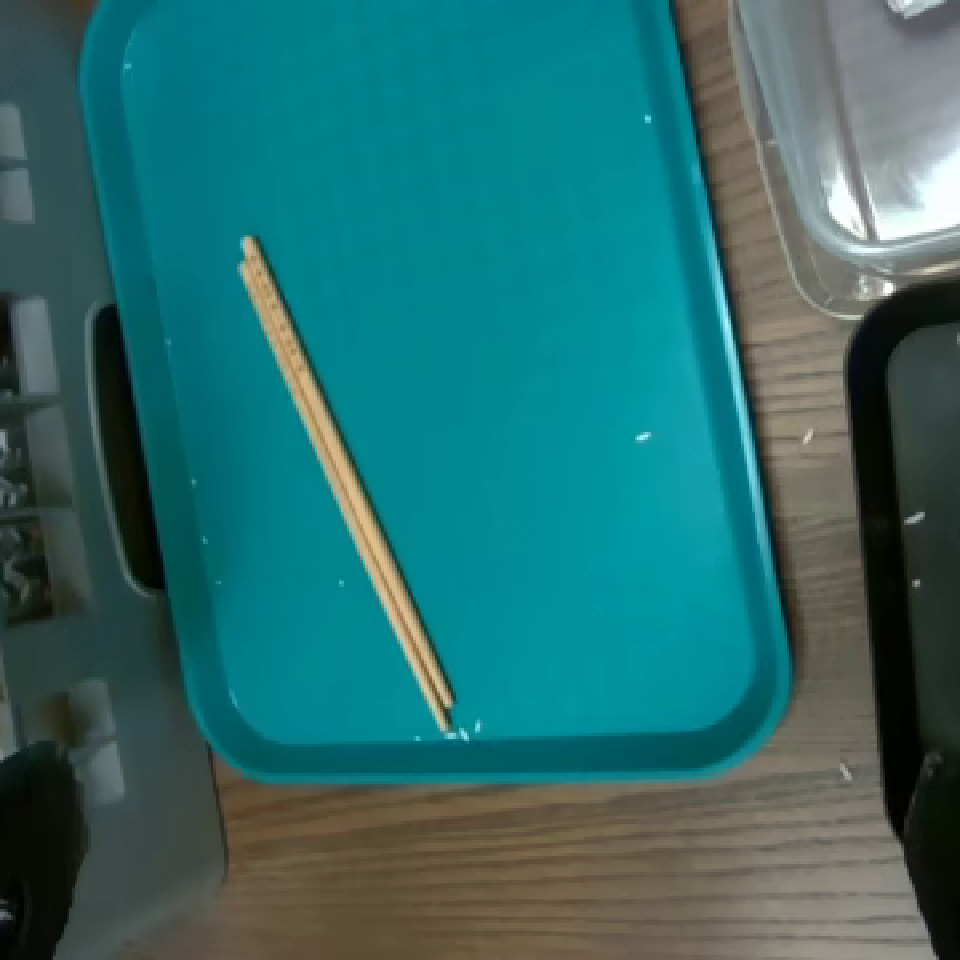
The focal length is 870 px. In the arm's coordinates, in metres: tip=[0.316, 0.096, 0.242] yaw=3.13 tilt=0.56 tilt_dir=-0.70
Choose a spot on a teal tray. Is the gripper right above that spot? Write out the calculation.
Teal tray: pixel (441, 145)
Where the gripper would land: (789, 520)
Error right in the image ≈ -0.146 m
Error up in the image ≈ 0.151 m
Image right, in the arm's axes = (cos(yaw), sin(yaw)) = (cos(3.13), sin(3.13)) = (-1.000, 0.012)
Image up, in the arm's axes = (-sin(yaw), cos(yaw)) = (-0.012, -1.000)
Move = error right · image right + error up · image up = -0.146 · (-1.000, 0.012) + 0.151 · (-0.012, -1.000) = (0.144, -0.153) m
Target = tip + move = (0.316, 0.096) + (0.144, -0.153) = (0.460, -0.057) m
Distance to move = √(0.144² + (-0.153)²) = 0.210 m
Lined up (within 0.02 m)? 0.210 ≥ 0.02, so no
